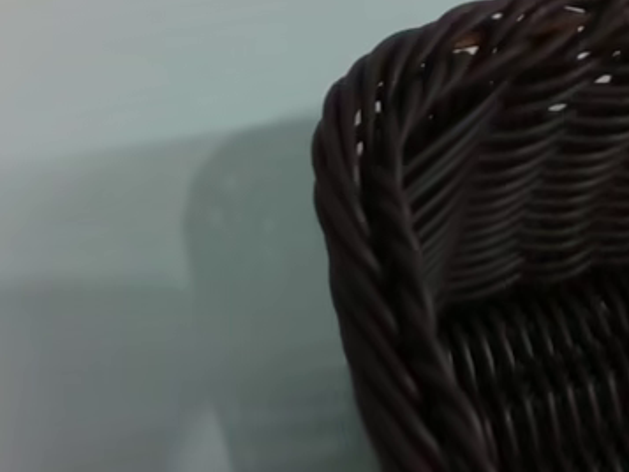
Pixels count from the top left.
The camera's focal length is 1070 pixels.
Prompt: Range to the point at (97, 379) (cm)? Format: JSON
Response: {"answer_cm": 29.3}

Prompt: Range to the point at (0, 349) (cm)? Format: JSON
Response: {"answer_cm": 29.1}

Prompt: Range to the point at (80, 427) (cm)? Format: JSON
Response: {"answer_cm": 28.6}

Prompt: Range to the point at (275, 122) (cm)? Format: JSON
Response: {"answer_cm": 34.6}

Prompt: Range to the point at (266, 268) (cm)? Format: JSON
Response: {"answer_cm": 32.2}

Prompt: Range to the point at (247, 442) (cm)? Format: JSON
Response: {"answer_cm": 29.6}

